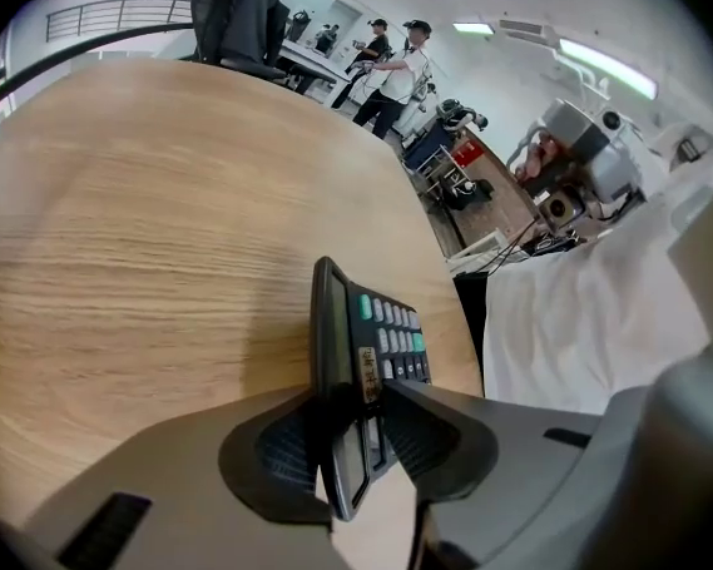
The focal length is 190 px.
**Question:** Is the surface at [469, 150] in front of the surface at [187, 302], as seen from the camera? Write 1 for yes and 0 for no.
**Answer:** 0

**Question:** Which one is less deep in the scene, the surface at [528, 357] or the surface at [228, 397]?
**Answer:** The surface at [228, 397].

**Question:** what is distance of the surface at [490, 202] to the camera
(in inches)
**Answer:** About 108.7 inches.

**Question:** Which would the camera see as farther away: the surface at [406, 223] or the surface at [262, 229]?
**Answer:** The surface at [406, 223].

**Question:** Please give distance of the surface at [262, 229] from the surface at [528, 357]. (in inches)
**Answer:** About 16.3 inches.

